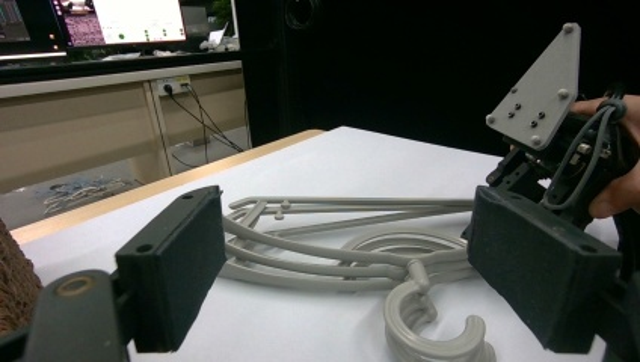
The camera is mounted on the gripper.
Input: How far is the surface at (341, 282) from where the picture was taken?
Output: 0.28 m.
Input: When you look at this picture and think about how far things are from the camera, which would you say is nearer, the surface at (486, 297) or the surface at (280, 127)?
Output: The surface at (486, 297).
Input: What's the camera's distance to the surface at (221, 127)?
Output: 1.80 m.
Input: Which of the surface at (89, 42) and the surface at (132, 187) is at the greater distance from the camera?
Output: The surface at (132, 187).
